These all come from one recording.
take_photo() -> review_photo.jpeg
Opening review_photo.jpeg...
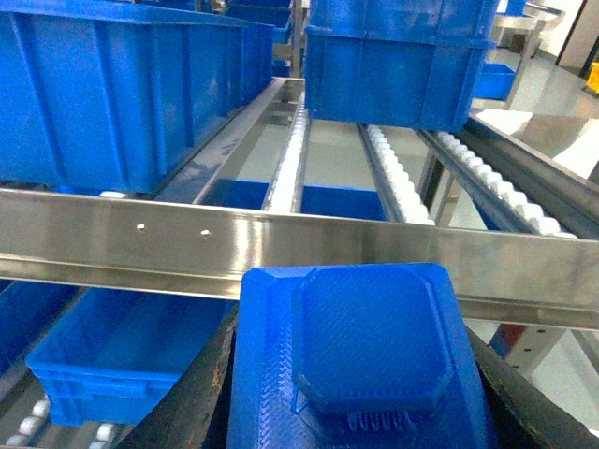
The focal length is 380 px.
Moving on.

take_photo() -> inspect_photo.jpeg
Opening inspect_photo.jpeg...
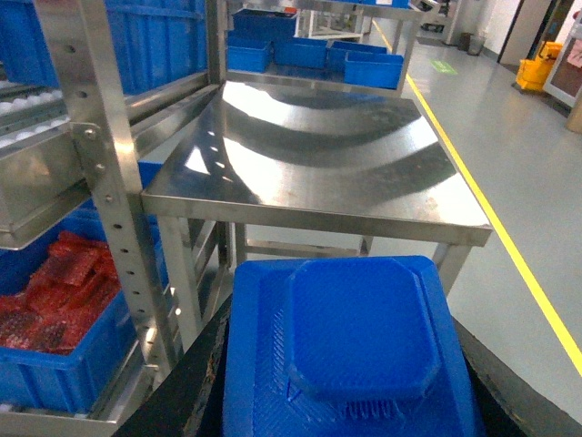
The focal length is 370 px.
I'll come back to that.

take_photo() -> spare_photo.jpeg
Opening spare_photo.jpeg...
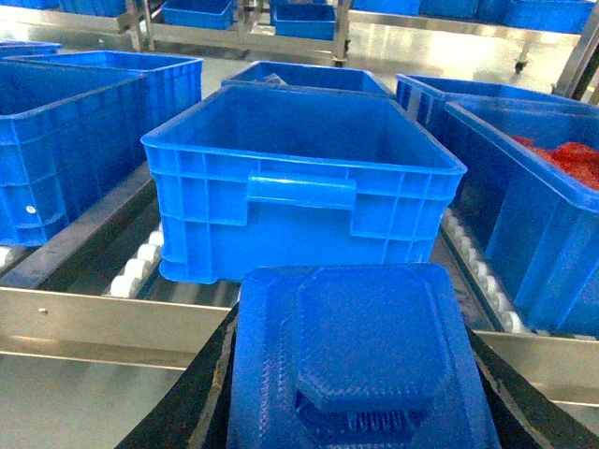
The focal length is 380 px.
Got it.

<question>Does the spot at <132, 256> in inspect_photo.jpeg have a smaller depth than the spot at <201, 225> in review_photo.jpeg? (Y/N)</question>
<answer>N.</answer>
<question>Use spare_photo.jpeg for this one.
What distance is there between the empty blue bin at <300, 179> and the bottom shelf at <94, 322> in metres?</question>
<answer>Approx. 0.263 m.</answer>
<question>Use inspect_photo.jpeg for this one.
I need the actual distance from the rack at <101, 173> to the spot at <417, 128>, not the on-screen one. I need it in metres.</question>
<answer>Approx. 0.697 m.</answer>
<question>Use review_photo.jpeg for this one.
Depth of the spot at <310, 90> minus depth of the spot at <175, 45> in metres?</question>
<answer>Approx. 0.337 m.</answer>
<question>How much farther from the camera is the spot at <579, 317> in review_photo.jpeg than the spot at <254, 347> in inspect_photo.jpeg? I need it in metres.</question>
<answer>0.299 m.</answer>
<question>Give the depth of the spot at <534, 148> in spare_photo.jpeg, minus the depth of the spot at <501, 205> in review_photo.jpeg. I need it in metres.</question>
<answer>0.220 m.</answer>
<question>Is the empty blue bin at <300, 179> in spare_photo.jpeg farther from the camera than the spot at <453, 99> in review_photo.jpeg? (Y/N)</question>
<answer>N.</answer>
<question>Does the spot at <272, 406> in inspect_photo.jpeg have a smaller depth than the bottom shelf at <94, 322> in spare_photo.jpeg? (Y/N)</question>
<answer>Y.</answer>
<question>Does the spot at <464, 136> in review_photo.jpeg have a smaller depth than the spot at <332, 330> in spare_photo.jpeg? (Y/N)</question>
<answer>N.</answer>
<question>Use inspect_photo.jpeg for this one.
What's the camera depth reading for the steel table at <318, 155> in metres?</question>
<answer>Approx. 0.721 m.</answer>
